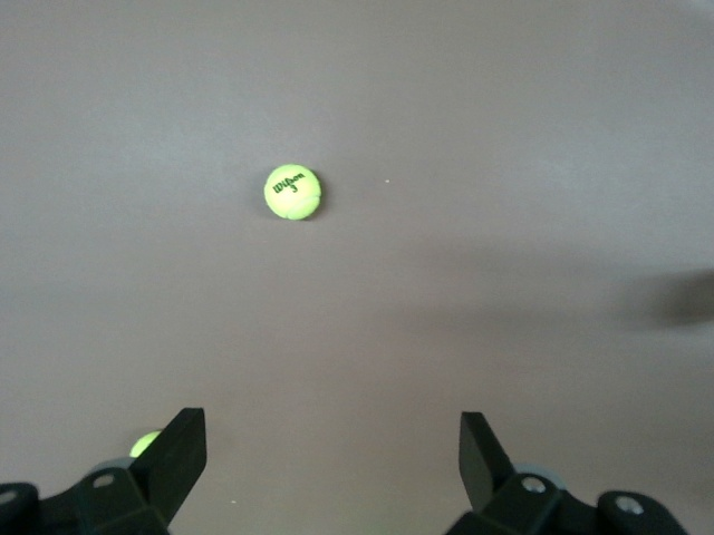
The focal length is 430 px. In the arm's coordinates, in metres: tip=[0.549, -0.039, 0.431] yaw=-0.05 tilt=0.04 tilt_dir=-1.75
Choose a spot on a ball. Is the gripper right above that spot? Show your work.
Ball: pixel (293, 190)
Where the gripper would land: (354, 277)
Error right in the picture ≈ -0.070 m
Error up in the picture ≈ 0.117 m
Picture right, in the arm's axes = (cos(yaw), sin(yaw)) = (cos(-0.05), sin(-0.05)) = (0.999, -0.050)
Picture up, in the arm's axes = (-sin(yaw), cos(yaw)) = (0.050, 0.999)
Move = error right × picture right + error up × picture up = -0.070 × (0.999, -0.050) + 0.117 × (0.050, 0.999) = (-0.064, 0.120) m
Goal = tip + move = (0.549, -0.039) + (-0.064, 0.120) = (0.485, 0.081) m
Distance to move = √((-0.064)² + 0.120²) = 0.136 m
Lined up (within 0.02 m)? 0.136 ≥ 0.02, so no
